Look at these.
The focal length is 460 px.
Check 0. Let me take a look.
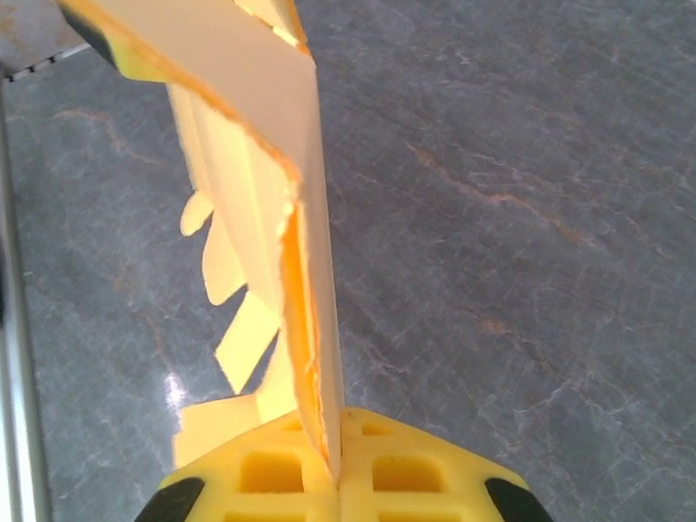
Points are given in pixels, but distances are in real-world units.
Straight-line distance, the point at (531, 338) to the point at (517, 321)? 0.6 inches.
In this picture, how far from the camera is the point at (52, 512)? 13.4 inches.
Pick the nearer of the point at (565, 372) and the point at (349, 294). The point at (565, 372).
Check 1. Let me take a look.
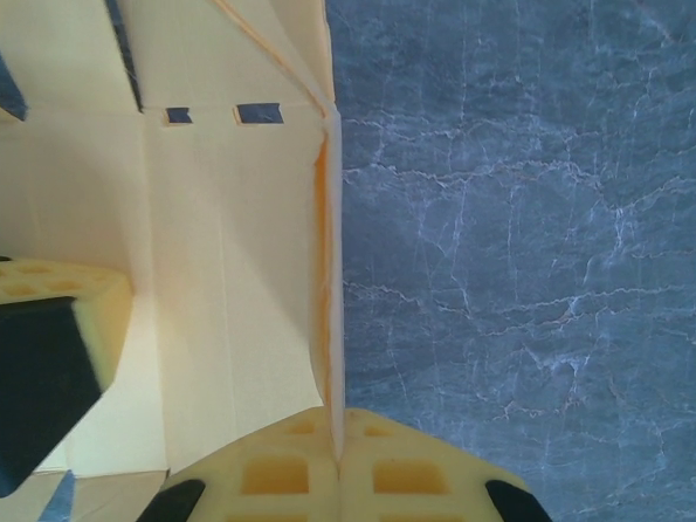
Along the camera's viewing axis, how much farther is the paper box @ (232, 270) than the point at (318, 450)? 3.9 inches.
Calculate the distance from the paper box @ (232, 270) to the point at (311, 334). 1.6 inches.
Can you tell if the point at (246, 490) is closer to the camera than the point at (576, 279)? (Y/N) Y.
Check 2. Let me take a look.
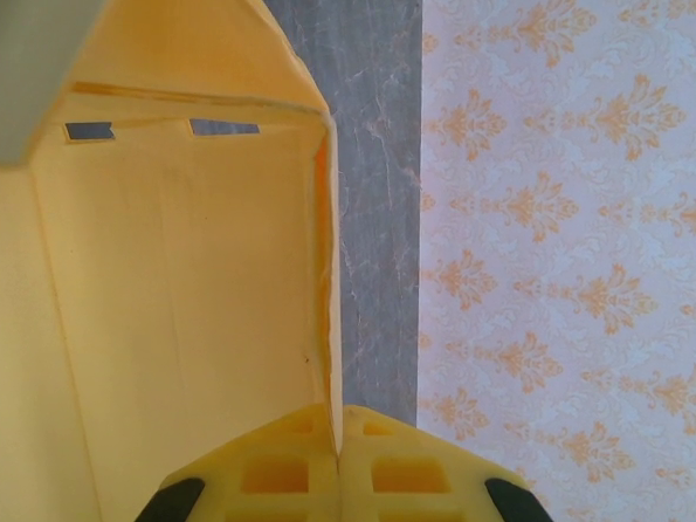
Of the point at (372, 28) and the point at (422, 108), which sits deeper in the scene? The point at (422, 108).
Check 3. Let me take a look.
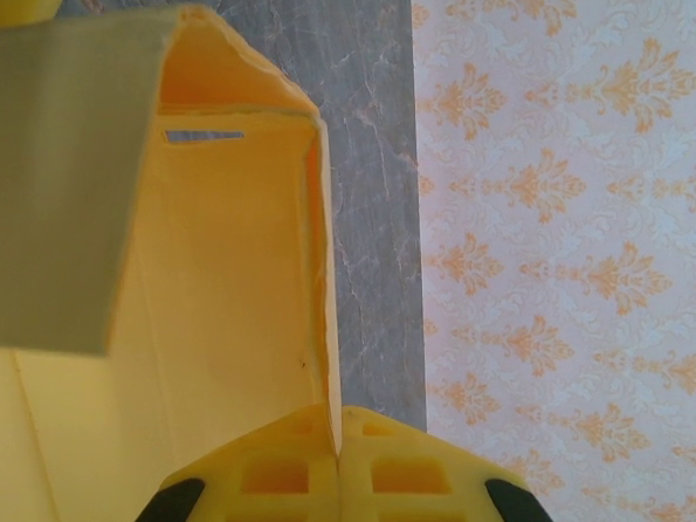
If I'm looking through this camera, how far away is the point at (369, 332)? 13.6 inches.
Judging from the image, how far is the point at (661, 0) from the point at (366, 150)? 8.4 inches.
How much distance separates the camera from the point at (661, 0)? 11.7 inches.
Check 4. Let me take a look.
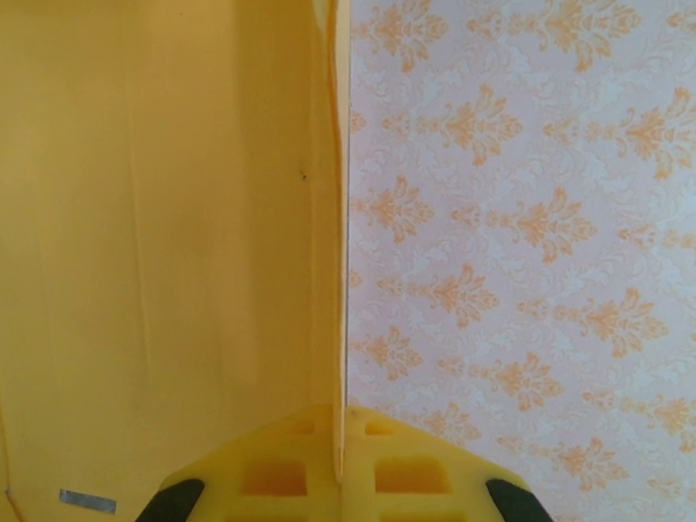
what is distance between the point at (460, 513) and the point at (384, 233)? 13.9 inches.
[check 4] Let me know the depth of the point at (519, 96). 13.1 inches.
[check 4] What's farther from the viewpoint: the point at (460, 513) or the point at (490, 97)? The point at (490, 97).
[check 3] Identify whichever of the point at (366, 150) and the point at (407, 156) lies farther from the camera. The point at (407, 156).
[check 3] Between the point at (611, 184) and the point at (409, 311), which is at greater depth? The point at (409, 311).
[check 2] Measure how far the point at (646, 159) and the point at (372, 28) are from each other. 8.9 inches.
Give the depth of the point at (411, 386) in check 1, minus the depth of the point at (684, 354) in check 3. -5.7 inches.
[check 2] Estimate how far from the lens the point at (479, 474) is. 2.6 inches.
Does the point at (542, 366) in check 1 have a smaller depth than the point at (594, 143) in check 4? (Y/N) Y.
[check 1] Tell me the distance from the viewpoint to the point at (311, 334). 7.2 inches.
